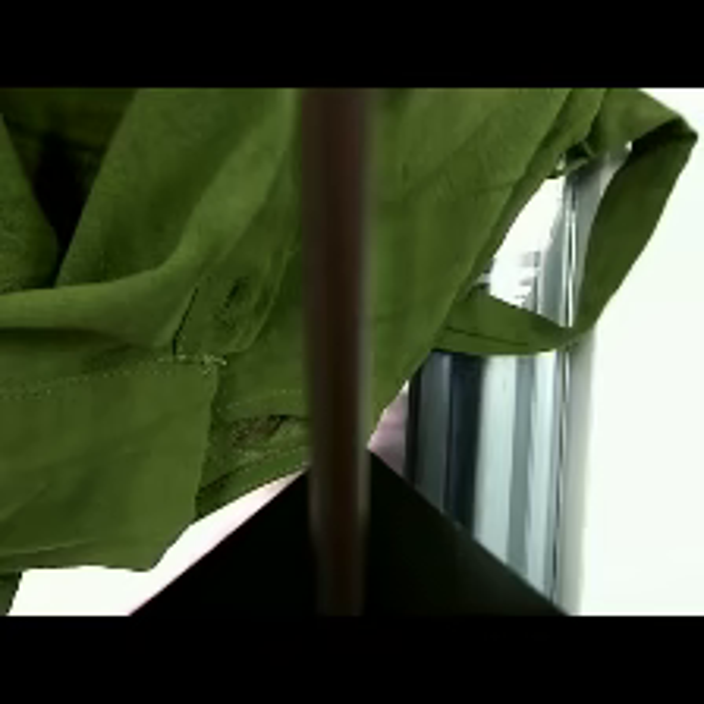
> Tell me how far into the scene the spot at pixel <231, 309> sits, measured from the camera. No need to be exact. Spell it out.
two hundred two millimetres
> The spot at pixel <623, 551> is how far from the spot at pixel <444, 259>? No need to be exact. Spell it out.
one hundred fifty-three millimetres
> depth of the spot at pixel <457, 139>
No need to be exact. Spell it out.
two hundred thirty-four millimetres
> How far away does the spot at pixel <667, 422> sit from the point where this was shot? No need to be exact. Spell it out.
three hundred nineteen millimetres
